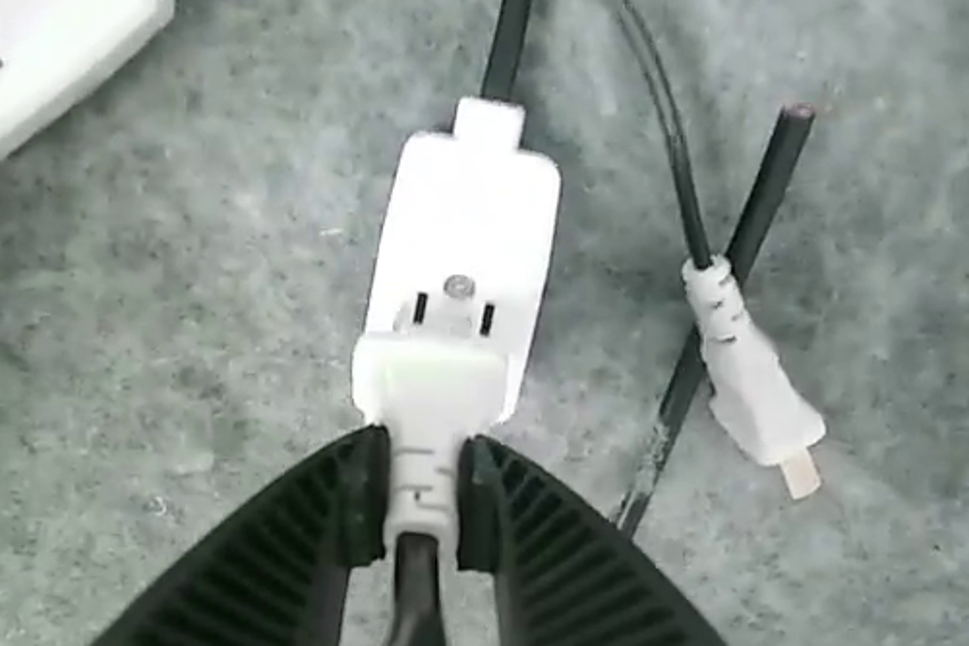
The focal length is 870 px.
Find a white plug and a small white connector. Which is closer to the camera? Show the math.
White plug: pixel (16, 2), depth ~ 13.7 cm
Small white connector: pixel (761, 409), depth ~ 16.1 cm
Depths: 13.7 < 16.1
Answer: white plug
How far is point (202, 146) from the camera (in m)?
0.16
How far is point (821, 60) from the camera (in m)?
0.16
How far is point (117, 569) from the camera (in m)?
0.19
